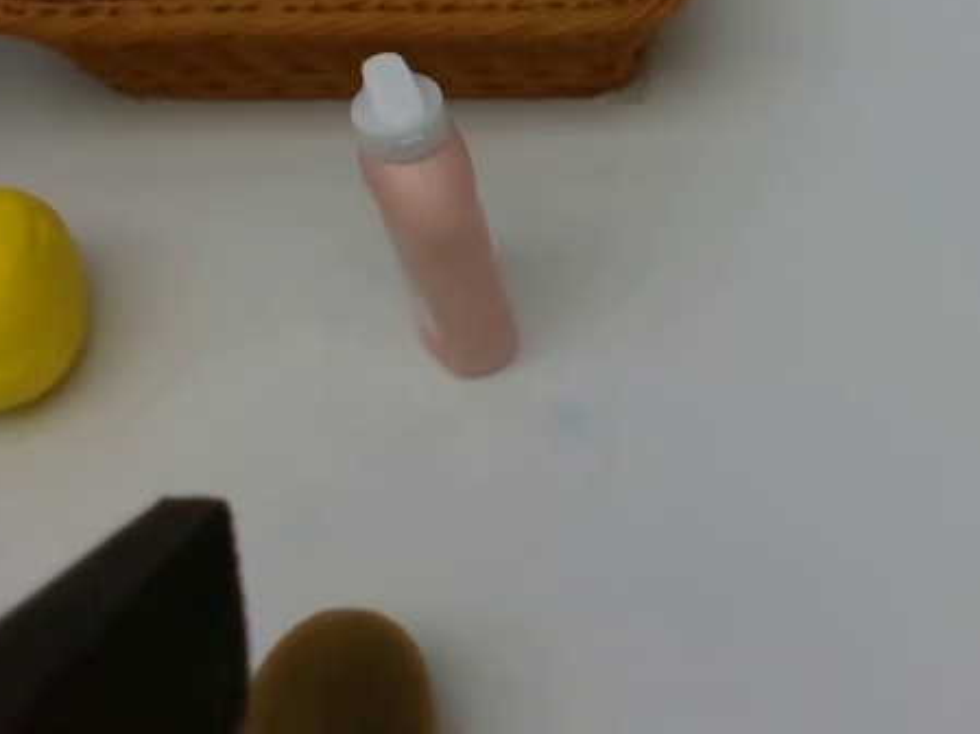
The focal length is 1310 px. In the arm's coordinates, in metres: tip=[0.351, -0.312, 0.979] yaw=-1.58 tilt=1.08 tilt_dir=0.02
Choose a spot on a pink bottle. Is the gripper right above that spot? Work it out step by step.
Pink bottle: at (437, 219)
Going straight down, the gripper lands: below the image
Error right in the image: about -0.084 m
Error up in the image: about 0.204 m
Image right, in the arm's axes = (cos(yaw), sin(yaw)) = (cos(-1.58), sin(-1.58)) = (-0.009, -1.000)
Image up, in the arm's axes = (-sin(yaw), cos(yaw)) = (1.000, -0.009)
Move = error right * image right + error up * image up = -0.084 * (-0.009, -1.000) + 0.204 * (1.000, -0.009) = (0.205, 0.082) m
New position = tip + move = (0.351, -0.312) + (0.205, 0.082) = (0.556, -0.230) m
Distance to move = sqrt(0.205^2 + 0.082^2) = 0.221 m
Lined up (within 0.02 m)? 0.221 >= 0.02, so no
